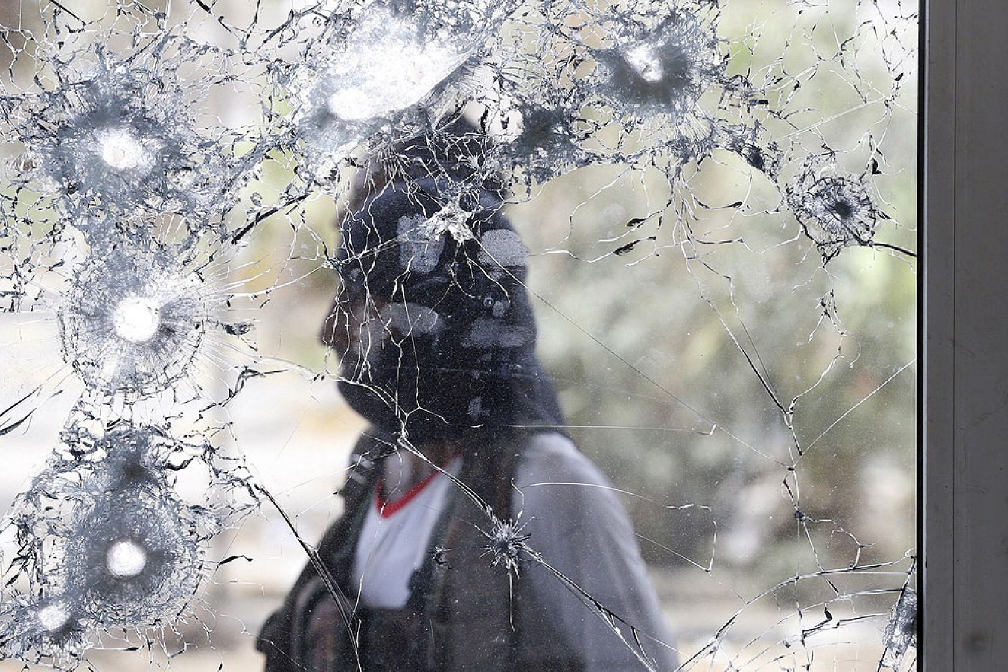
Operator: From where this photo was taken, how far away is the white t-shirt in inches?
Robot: Around 35.1 inches.
